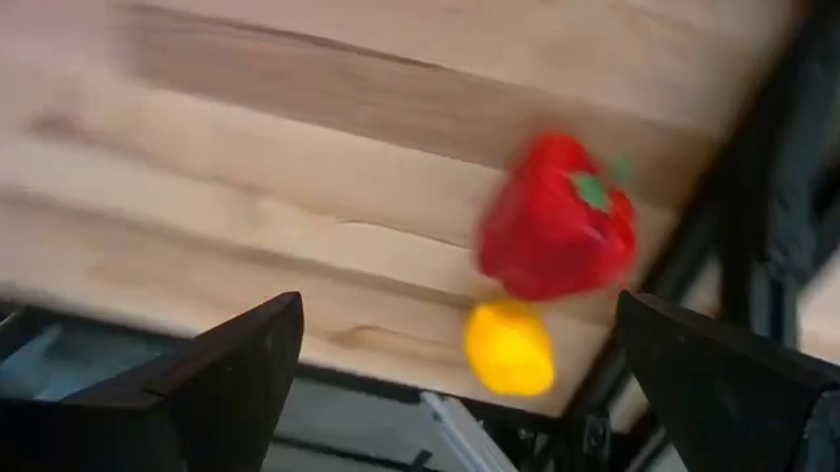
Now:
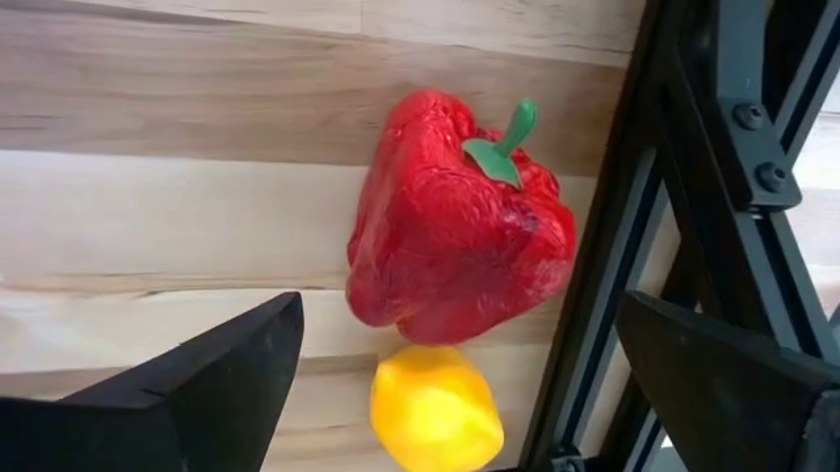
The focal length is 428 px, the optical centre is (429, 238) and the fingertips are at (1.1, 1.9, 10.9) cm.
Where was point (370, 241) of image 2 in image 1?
[499, 224]
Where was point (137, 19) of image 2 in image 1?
[393, 60]
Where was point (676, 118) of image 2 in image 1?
[740, 190]
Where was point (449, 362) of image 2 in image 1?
[528, 316]
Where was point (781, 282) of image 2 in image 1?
[775, 323]
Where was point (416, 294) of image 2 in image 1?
[518, 262]
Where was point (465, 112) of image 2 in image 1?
[582, 153]
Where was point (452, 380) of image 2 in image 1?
[527, 328]
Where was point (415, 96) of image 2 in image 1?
[549, 136]
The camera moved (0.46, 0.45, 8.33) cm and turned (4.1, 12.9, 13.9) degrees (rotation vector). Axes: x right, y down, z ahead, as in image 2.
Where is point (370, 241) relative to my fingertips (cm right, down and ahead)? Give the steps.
Match in image 1: (499, 224)
Lens distortion: small
Without the rotation = (499, 224) rotated by (-4.1, -12.9, -13.9) degrees = (401, 250)
Disparity in x = 401 - 370 = 31 px
Pixels from centre = 401 - 429 = -28 px
Depth = (focal length * move right - pixels from centre * move ahead) / disparity = (428 * 0.46 - (-28) * 8.33) / 31 = (196.88 - (-233.24)) / 31 = 430.12 / 31 = 13.9 cm
Right of the camera = (x - centre x) * depth / focal length = (370 - 429) * 13.9 / 428 = -1.9 cm
Down from the camera = (y - centre y) * depth / focal length = (241 - 238) * 13.9 / 428 = 0.1 cm
Offset = (right, down, depth) - fingertips = (-1.9, 0.1, 13.9) - (1.1, 1.9, 10.9) = (-3.0, -1.8, 3.0) cm
Would closing now pinch that exact spot? no
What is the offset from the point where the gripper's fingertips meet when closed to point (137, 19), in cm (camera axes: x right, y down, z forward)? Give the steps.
Match in image 1: (393, 60)
Lens distortion: small
Without the rotation = (393, 60) rotated by (-4.1, -12.9, -13.9) degrees = (255, 112)
Disparity in x = 255 - 137 = 118 px
Pixels from centre = 255 - 429 = -174 px
Depth = (focal length * move right - pixels from centre * move ahead) / disparity = (428 * 0.46 - (-174) * 8.33) / 118 = (196.88 - (-1449.42)) / 118 = 1646.3 / 118 = 14.0 cm
Right of the camera ≈ -9.7 cm
Down from the camera ≈ -7.3 cm
Offset = (right, down, depth) - fingertips = (-9.7, -7.3, 14.0) - (1.1, 1.9, 10.9) = (-10.8, -9.2, 3.1) cm
Would closing now pinch that exact spot? no
